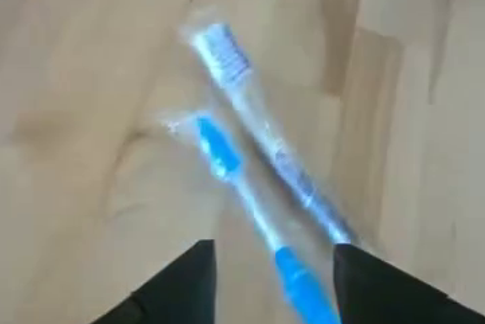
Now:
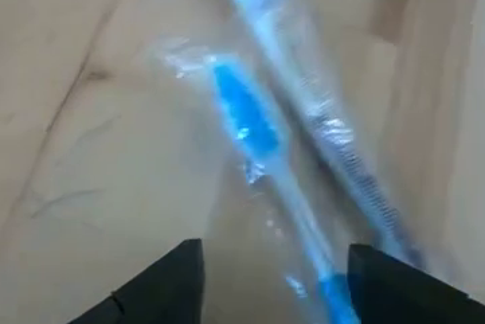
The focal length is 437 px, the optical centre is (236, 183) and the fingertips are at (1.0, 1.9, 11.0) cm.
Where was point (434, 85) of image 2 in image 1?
[369, 122]
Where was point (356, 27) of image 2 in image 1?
[309, 87]
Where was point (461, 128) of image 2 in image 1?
[391, 152]
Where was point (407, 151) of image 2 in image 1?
[350, 174]
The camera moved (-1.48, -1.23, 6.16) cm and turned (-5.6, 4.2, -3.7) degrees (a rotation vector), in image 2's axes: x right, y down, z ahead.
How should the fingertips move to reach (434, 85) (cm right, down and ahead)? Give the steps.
In image 1: (369, 122)
Lens distortion: small
Corrected for the turn = (369, 122) rotated by (5.6, -4.2, 3.7) degrees = (342, 87)
Shift in x = 342 - 434 = -92 px
Pixels from centre = 342 - 236 = 106 px
Depth = (focal length * move right - pixels from centre * move ahead) / shift = (437 * (-1.48) - 106 * 6.16) / (-92) = (-646.76 - 652.96) / (-92) = -1299.72 / (-92) = 14.1 cm
Right of the camera = (x - centre x) * depth / focal length = (434 - 236) * 14.1 / 437 = 6.4 cm
Down from the camera = (y - centre y) * depth / focal length = (85 - 183) * 14.1 / 437 = -3.2 cm
From the fingertips = (right, down, depth) - fingertips = (6.4, -3.2, 14.1) - (1.0, 1.9, 11.0) = (5.4, -5.1, 3.1) cm
Is that point where the fingertips would close? no
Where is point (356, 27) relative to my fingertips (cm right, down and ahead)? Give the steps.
In image 1: (309, 87)
Lens distortion: small
Corrected for the turn = (309, 87) rotated by (5.6, -4.2, 3.7) degrees = (285, 46)
Shift in x = 285 - 356 = -71 px
Pixels from centre = 285 - 236 = 49 px
Depth = (focal length * move right - pixels from centre * move ahead) / shift = (437 * (-1.48) - 49 * 6.16) / (-71) = (-646.76 - 301.84) / (-71) = -948.6 / (-71) = 13.4 cm
Right of the camera = (x - centre x) * depth / focal length = (356 - 236) * 13.4 / 437 = 3.7 cm
Down from the camera = (y - centre y) * depth / focal length = (27 - 183) * 13.4 / 437 = -4.8 cm
From the fingertips = (right, down, depth) - fingertips = (3.7, -4.8, 13.4) - (1.0, 1.9, 11.0) = (2.7, -6.7, 2.4) cm
Is that point where the fingertips would close? no
